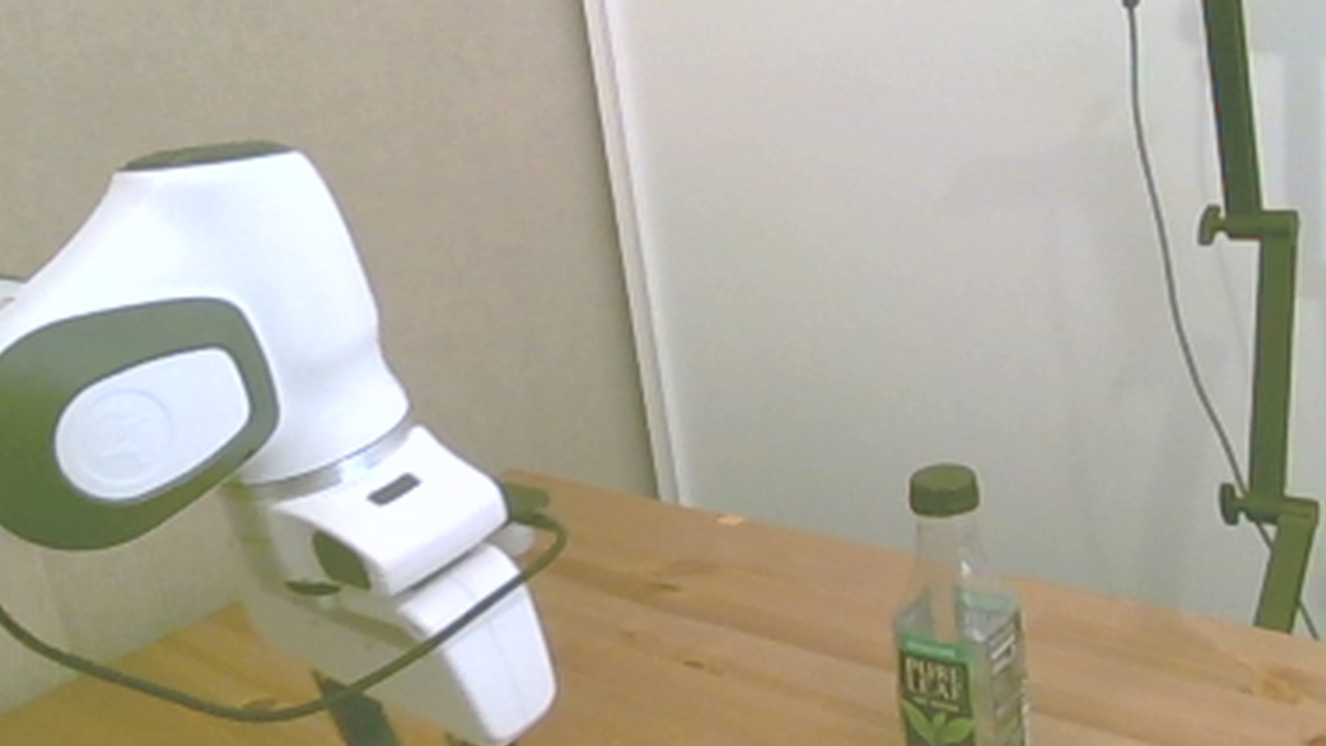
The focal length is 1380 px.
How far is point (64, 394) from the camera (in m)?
0.475
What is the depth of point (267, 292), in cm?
53.9
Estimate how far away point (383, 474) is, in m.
0.576
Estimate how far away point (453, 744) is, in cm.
60.6
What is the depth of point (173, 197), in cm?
52.5
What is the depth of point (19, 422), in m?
0.472
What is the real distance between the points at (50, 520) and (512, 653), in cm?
18.2
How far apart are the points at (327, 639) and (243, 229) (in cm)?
20.9
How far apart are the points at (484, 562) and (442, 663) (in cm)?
4.5
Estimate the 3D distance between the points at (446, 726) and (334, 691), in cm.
10.0
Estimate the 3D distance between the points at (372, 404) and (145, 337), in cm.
10.7
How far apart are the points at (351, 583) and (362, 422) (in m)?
0.065
